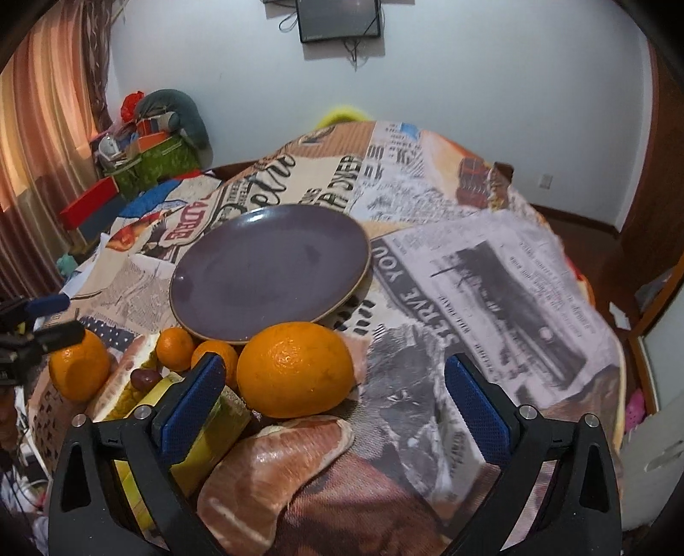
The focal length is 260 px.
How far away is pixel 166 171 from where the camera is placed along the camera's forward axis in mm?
1225

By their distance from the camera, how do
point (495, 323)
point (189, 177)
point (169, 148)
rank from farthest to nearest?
1. point (169, 148)
2. point (189, 177)
3. point (495, 323)

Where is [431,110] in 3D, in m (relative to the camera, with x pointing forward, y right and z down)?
(1.089, 0.501, -0.895)

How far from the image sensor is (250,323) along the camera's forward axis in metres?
0.194

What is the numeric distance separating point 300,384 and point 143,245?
320 millimetres

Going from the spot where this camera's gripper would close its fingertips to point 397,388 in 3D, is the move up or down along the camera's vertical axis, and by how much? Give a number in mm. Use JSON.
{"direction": "down", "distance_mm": 27}

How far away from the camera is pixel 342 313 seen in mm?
200

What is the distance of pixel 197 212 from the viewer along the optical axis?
13.65 inches

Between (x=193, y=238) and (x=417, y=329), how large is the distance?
0.895 feet

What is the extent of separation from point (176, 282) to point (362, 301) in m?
0.178

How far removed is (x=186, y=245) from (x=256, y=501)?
0.281 m

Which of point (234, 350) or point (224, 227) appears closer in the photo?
point (234, 350)

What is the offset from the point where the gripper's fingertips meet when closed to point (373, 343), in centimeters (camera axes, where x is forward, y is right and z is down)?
(4.5, 2.5, 0.4)

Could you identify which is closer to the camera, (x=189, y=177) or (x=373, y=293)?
(x=373, y=293)

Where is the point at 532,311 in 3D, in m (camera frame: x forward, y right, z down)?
(0.193, 0.183, 0.025)

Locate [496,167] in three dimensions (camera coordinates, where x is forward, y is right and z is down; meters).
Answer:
(0.680, 0.524, -0.376)

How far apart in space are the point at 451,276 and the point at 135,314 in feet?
0.999

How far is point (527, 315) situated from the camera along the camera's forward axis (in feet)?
0.627

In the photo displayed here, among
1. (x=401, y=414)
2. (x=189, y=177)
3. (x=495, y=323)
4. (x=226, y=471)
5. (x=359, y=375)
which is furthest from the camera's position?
(x=189, y=177)

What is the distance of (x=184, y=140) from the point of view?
1291 millimetres

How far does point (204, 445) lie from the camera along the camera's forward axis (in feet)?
0.323

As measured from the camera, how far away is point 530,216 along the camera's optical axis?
355 mm

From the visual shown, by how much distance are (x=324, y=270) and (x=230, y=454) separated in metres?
0.162

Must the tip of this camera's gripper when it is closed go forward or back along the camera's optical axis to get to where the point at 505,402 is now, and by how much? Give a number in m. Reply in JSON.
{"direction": "back", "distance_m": 0.060}

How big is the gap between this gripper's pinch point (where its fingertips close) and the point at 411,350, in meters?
0.063

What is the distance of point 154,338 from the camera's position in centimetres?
17.8

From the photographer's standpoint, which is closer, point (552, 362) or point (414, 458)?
point (414, 458)
